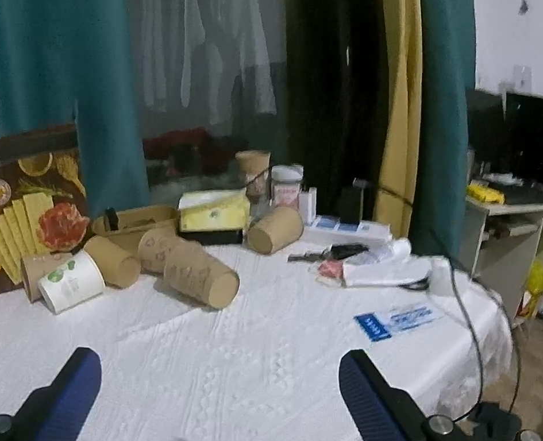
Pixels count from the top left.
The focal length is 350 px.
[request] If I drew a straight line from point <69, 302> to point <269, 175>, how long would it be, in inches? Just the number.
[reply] 18.4
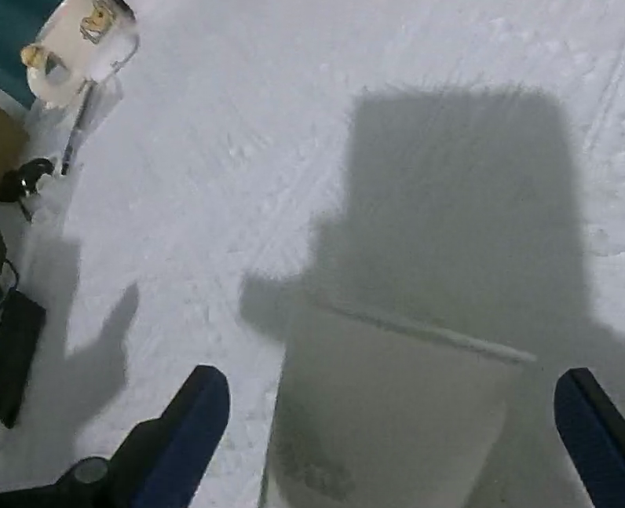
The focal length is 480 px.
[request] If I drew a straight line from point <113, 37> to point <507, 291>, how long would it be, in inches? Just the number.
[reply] 19.3
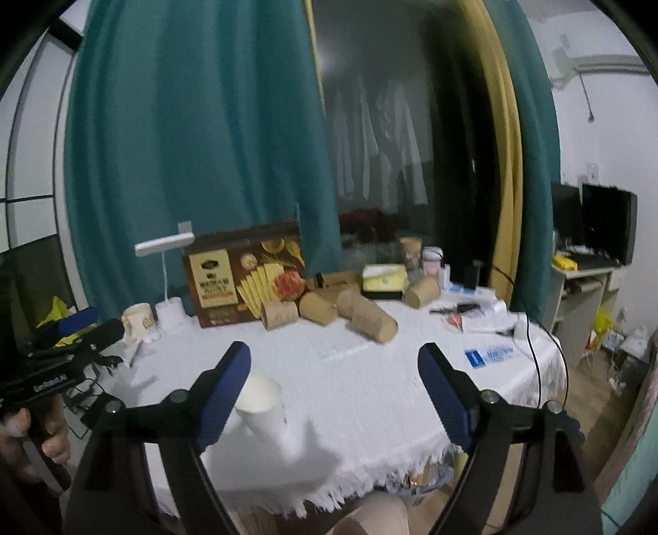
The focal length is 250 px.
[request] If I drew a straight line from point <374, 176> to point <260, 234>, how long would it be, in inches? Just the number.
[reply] 34.1
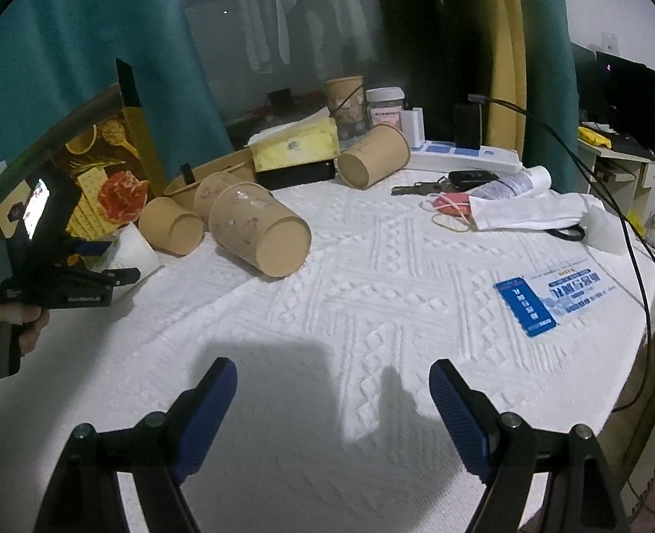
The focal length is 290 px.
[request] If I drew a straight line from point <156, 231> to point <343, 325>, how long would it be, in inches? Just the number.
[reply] 10.5
